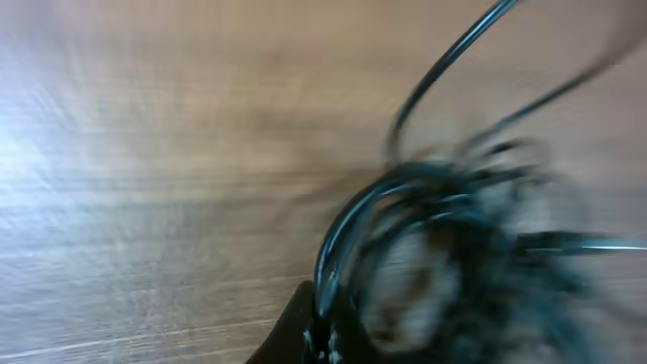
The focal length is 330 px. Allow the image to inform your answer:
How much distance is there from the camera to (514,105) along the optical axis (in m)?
0.16

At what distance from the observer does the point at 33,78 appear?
11.0cm

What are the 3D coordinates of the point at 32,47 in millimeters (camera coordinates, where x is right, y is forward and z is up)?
(-99, 110, 46)

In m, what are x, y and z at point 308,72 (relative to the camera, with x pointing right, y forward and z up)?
(-0.006, 0.135, 0.046)

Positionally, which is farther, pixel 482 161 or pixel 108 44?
pixel 482 161

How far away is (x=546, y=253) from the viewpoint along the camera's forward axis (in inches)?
6.25

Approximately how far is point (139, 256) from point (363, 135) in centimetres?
9.7

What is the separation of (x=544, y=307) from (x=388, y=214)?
93 mm

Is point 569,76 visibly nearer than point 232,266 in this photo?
No

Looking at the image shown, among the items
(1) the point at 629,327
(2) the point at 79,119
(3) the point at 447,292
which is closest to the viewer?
(2) the point at 79,119

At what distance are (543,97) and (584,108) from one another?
0.093 feet

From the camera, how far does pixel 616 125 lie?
0.18 m

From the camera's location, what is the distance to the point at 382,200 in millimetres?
137

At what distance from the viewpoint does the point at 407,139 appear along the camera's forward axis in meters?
0.14

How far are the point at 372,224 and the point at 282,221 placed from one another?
37 mm

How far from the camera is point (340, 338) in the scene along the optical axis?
2.44 inches

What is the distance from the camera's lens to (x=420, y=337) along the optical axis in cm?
13.7

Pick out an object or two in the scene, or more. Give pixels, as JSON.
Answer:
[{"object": "cables", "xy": [344, 228]}]
